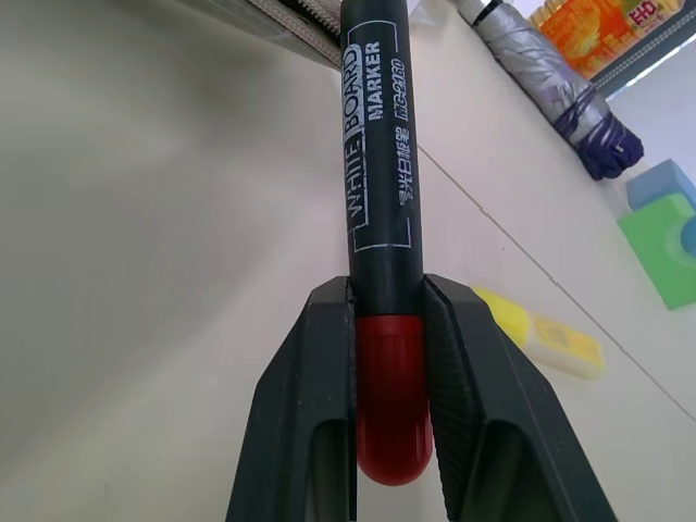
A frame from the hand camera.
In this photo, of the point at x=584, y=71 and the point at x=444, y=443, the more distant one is the point at x=584, y=71.
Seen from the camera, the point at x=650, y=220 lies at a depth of 416mm.
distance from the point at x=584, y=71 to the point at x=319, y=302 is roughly 514mm
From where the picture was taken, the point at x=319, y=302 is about 79mm away.
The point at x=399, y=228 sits 91mm from the camera.
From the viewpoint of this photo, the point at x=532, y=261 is 289mm away.
